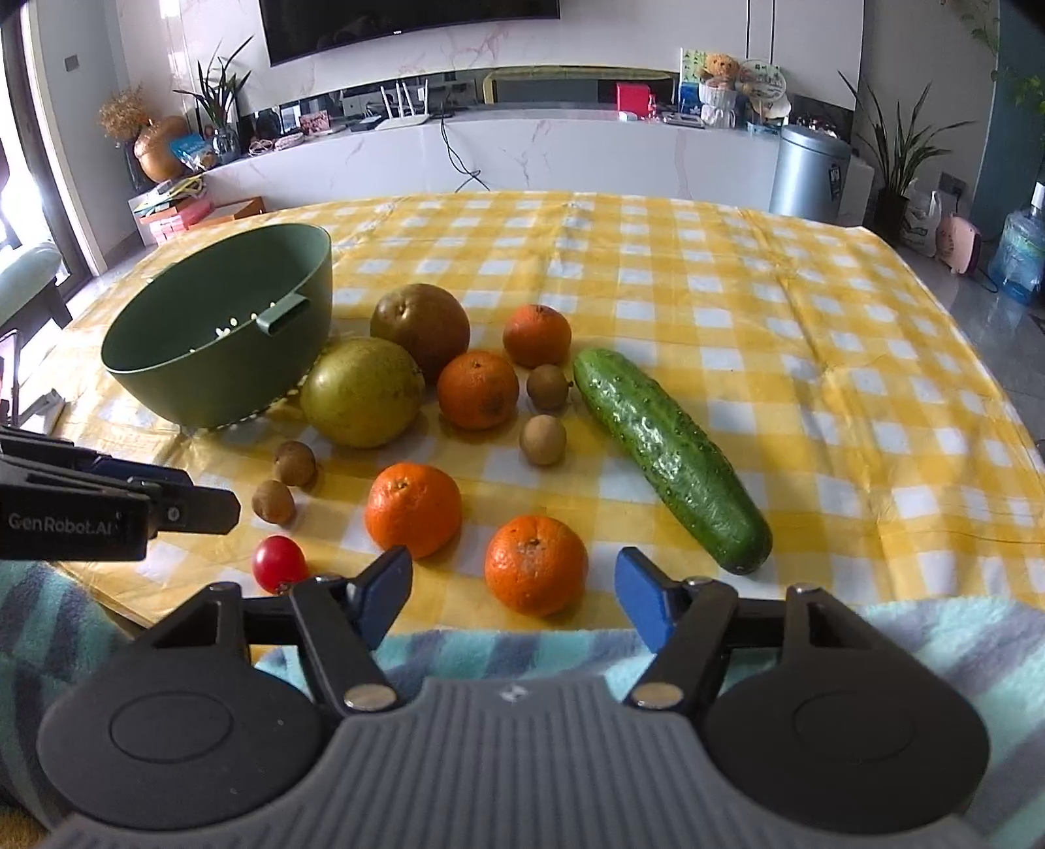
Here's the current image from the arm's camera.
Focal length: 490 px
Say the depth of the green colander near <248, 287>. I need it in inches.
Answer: approximately 15.0 in
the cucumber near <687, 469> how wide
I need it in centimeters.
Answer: approximately 3.6 cm
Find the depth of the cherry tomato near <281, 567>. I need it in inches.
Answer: approximately 8.2 in
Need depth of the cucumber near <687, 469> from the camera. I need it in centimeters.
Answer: approximately 21.7 cm
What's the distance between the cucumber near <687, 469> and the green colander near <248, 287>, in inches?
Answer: approximately 15.4 in
